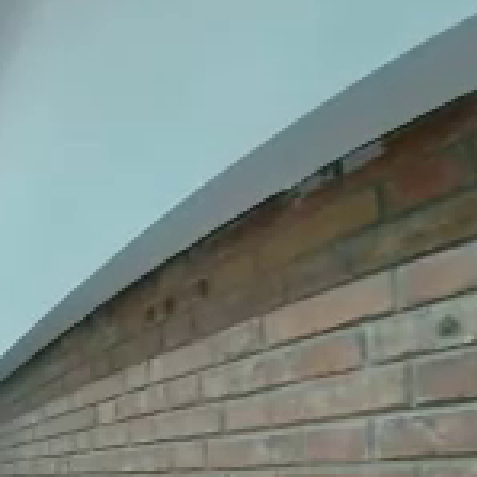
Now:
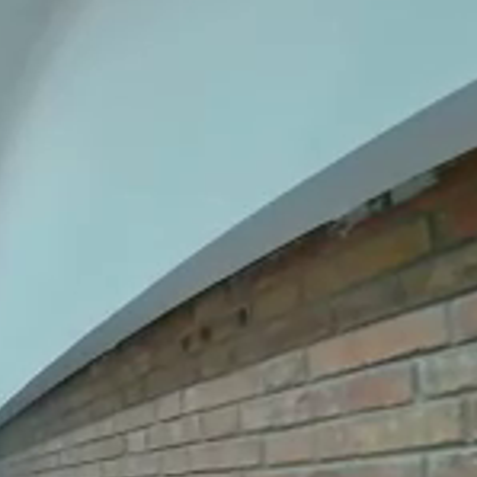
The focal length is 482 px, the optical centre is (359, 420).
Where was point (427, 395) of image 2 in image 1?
[374, 361]
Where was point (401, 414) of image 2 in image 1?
[350, 380]
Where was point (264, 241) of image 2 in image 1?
[219, 212]
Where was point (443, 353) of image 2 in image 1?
[388, 320]
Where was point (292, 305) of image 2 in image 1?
[250, 275]
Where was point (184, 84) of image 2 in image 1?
[145, 58]
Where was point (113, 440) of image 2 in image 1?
[85, 411]
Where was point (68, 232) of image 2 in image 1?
[38, 205]
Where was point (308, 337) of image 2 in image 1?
[264, 306]
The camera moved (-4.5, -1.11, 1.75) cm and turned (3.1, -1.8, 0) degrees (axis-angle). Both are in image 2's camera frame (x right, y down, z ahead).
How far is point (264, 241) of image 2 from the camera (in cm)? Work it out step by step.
Match in image 1: (219, 212)
Lens distortion: too large to triangulate
Depth by eye ≈ 63.9 cm
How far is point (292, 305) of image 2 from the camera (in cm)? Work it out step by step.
Match in image 1: (250, 275)
Lens distortion: too large to triangulate
Depth by eye ≈ 71.5 cm
